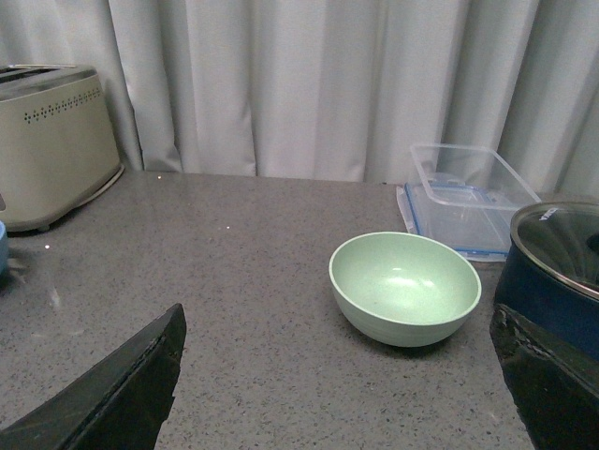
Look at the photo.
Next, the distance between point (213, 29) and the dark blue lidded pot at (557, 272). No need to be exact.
53 cm
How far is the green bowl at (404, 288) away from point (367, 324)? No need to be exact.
10 cm
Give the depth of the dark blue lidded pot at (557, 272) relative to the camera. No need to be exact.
29 cm
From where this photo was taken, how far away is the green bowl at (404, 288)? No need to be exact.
40 cm
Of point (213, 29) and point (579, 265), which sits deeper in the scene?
Point (213, 29)
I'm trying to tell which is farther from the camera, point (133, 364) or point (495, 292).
Point (495, 292)
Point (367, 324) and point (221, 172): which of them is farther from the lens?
Point (221, 172)
